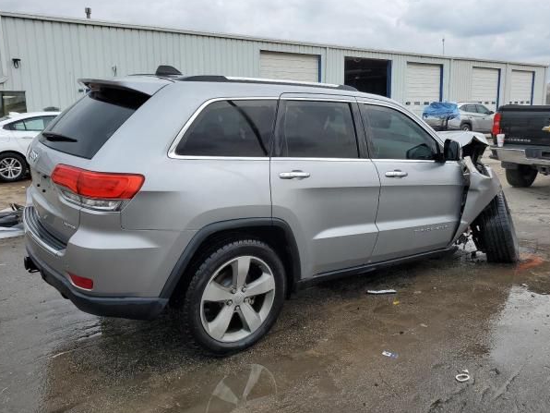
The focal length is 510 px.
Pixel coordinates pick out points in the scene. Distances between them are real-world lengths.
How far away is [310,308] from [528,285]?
6.88 feet

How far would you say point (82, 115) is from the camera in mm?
3365

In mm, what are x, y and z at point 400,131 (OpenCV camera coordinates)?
(1045, -621, 4246)

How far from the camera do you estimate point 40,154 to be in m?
3.38

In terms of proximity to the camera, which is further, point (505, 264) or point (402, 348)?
point (505, 264)

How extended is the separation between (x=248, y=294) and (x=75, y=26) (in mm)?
15196

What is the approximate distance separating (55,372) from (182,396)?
86 cm

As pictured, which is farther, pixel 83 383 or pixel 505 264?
pixel 505 264

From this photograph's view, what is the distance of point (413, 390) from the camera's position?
2982mm

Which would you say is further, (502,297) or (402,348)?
(502,297)

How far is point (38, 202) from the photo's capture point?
3361 millimetres

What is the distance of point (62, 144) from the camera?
10.7 feet

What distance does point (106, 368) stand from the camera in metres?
3.22

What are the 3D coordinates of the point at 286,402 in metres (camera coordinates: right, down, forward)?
(0.06, 1.09, 2.86)

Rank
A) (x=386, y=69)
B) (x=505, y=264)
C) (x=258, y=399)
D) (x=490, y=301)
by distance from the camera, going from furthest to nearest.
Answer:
(x=386, y=69)
(x=505, y=264)
(x=490, y=301)
(x=258, y=399)

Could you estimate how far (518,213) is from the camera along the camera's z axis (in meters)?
7.74

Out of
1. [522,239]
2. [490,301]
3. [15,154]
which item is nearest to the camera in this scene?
[490,301]

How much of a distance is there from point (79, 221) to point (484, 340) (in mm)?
2808

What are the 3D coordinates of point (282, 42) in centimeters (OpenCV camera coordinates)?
(33, -681, 2122)

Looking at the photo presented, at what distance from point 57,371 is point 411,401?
2127 millimetres

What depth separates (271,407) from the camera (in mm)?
2806

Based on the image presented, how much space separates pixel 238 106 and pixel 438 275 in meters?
2.79

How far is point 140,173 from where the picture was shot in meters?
2.80
